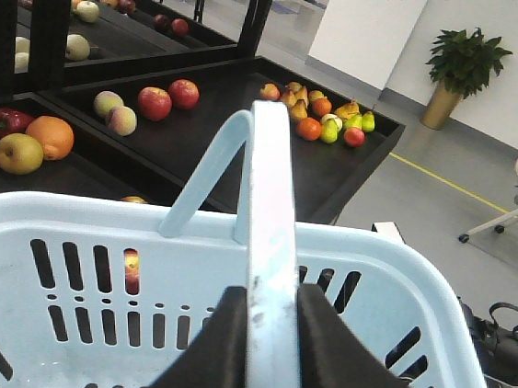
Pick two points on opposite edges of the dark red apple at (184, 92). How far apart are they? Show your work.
Physical size ≈ 9.2 cm
Endpoints: (184, 79), (184, 108)
Size in the image = 108 - 79 = 29 px
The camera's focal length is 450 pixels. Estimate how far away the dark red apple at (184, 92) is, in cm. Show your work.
Depth = focal length × physical size / size in the image = 450 × 9.2 / 29 = 142.8 cm
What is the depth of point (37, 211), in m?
0.24
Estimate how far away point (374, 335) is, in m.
0.27
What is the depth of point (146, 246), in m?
0.26
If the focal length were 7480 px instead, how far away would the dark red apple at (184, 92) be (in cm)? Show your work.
Depth = focal length × physical size / size in the image = 7480 × 9.2 / 29 = 2373.0 cm
